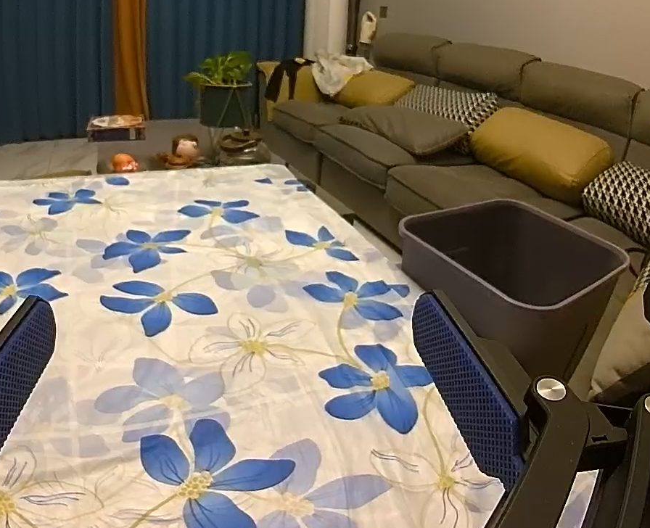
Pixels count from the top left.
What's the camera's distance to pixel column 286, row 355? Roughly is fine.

About 37 cm.

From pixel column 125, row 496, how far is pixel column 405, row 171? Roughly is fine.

Approximately 166 cm.

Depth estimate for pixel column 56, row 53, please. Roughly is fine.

Depth: 247 cm.

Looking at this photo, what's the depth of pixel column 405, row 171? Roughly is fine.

About 174 cm.

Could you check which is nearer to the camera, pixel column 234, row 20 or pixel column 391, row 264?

The nearer one is pixel column 391, row 264.

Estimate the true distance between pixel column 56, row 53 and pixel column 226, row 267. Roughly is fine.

Somewhere around 305 cm.

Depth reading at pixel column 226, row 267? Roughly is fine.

48 cm or so.

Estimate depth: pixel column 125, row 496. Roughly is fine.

It's 23 cm away.

